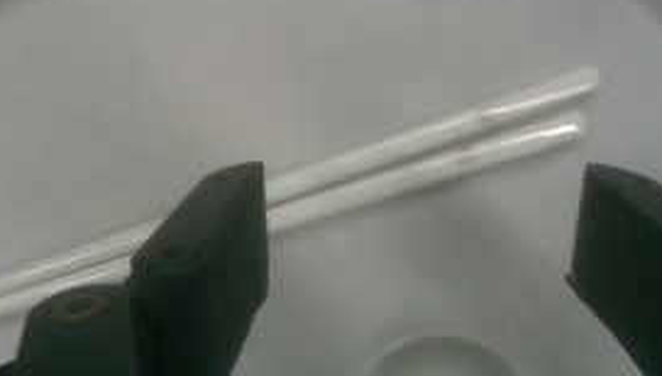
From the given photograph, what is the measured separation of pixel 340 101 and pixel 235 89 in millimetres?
30

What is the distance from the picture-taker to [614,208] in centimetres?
8.3

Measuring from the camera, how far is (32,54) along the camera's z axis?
0.157 m

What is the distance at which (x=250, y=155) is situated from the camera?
0.149 meters

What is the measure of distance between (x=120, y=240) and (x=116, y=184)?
16 mm

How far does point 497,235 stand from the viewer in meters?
0.141

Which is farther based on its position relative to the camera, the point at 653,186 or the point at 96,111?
the point at 96,111

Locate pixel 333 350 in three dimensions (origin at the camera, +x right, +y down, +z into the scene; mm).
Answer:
(1, 43, 145)

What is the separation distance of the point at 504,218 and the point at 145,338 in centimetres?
10.1

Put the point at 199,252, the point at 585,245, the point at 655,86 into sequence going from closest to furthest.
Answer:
the point at 199,252 < the point at 585,245 < the point at 655,86

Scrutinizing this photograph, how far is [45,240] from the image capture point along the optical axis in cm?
15.5

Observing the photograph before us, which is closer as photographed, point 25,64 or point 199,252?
point 199,252

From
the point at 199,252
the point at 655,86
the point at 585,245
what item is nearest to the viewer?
the point at 199,252

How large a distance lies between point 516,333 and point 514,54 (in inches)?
2.98

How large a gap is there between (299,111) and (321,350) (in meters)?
0.065

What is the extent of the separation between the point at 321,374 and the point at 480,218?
6.0 centimetres

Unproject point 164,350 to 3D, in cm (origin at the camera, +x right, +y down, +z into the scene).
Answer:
(-2.1, 2.1, 7.0)

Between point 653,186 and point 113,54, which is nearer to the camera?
point 653,186

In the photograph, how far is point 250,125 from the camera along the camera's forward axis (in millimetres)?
150

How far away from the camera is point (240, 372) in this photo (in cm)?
14.8

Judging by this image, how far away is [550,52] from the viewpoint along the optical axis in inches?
5.55

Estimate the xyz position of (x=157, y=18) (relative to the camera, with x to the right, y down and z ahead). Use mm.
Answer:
(-49, -49, 154)

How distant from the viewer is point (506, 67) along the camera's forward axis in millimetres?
142
